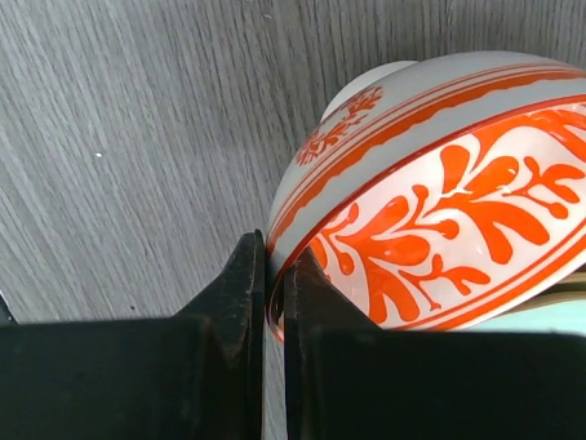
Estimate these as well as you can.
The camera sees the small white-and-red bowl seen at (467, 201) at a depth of 0.16 meters.
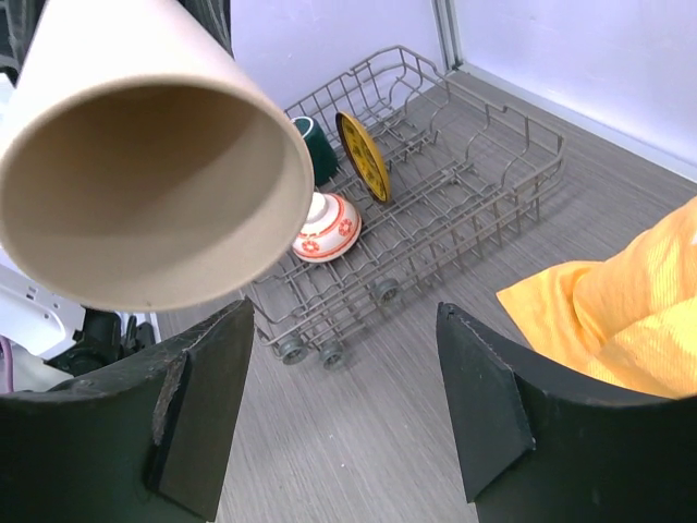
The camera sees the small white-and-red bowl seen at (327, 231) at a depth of 0.59 meters.
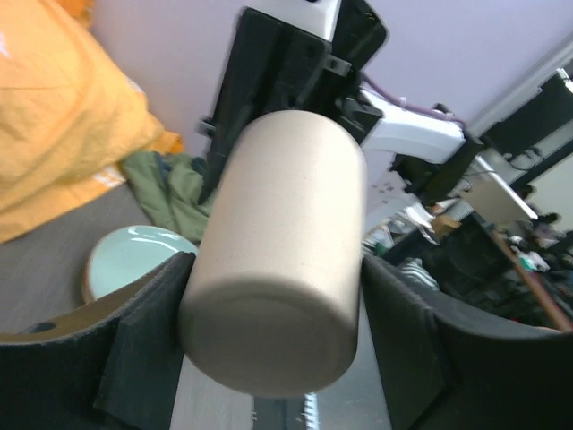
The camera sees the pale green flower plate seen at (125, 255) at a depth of 0.52 meters.
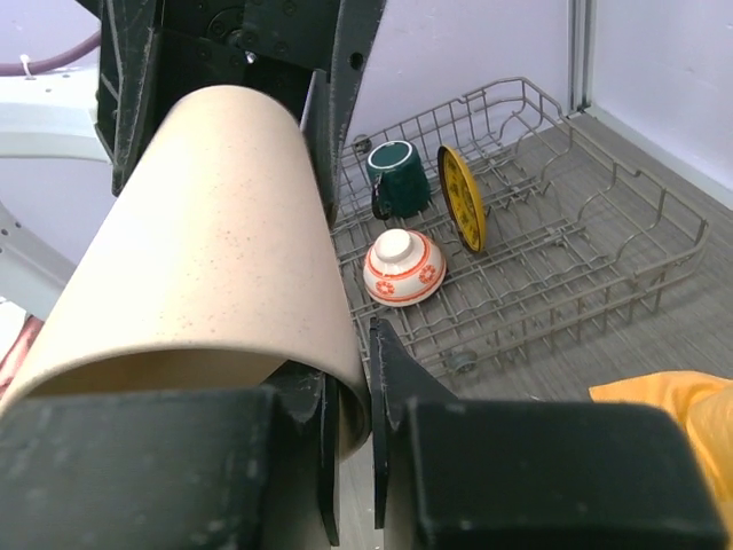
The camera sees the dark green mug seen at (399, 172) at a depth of 0.66 meters.
